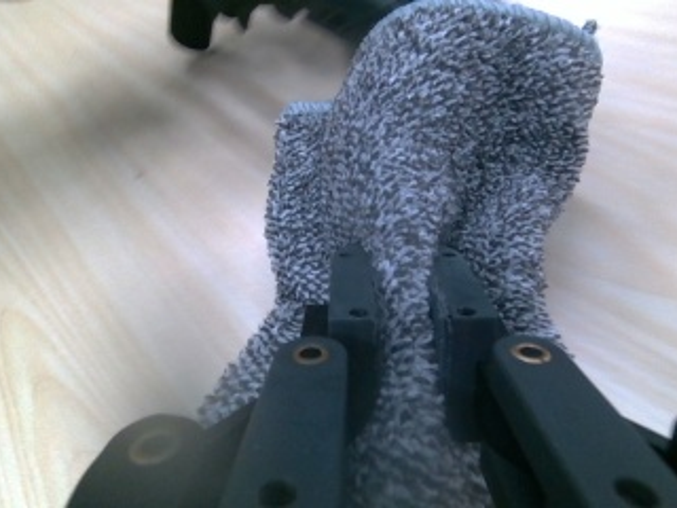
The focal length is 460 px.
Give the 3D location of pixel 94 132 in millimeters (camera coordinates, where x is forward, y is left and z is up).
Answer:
(253, 132, 66)

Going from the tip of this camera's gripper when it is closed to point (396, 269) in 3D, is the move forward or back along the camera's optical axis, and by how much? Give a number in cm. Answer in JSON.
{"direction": "back", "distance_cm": 2.3}

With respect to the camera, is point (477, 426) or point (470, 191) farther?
point (470, 191)

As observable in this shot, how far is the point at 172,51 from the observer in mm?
276

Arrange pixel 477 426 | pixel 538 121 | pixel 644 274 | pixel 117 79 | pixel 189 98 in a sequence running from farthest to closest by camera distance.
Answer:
pixel 117 79 > pixel 189 98 > pixel 644 274 > pixel 538 121 > pixel 477 426

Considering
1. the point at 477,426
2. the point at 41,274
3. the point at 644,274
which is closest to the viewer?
the point at 477,426

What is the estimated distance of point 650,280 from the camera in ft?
0.456

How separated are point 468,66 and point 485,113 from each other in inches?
0.44

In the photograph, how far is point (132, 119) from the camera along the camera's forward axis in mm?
250

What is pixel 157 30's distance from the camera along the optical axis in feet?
0.967

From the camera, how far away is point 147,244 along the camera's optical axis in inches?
7.85

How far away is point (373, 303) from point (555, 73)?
6.7cm

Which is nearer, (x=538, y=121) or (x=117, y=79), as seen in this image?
(x=538, y=121)

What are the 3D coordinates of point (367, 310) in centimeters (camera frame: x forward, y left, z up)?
(7.5, -0.5, -0.9)

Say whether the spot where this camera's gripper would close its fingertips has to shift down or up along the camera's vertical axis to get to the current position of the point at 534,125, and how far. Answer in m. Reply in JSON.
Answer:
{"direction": "up", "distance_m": 0.036}

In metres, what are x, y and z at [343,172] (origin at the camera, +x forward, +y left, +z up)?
(0.108, -0.001, 0.019)

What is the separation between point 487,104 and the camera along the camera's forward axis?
102mm

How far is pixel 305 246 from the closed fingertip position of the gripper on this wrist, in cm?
2.3

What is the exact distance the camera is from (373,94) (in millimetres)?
103

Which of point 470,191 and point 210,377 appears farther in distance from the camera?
point 210,377

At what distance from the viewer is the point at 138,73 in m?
0.274

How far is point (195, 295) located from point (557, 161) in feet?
0.439

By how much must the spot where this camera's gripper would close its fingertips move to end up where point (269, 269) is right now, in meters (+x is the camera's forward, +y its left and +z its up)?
(0.064, 0.039, 0.000)

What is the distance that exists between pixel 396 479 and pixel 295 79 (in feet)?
0.678

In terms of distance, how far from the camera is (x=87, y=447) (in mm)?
157

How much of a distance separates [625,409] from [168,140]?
222mm

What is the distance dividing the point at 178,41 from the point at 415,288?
23.1cm
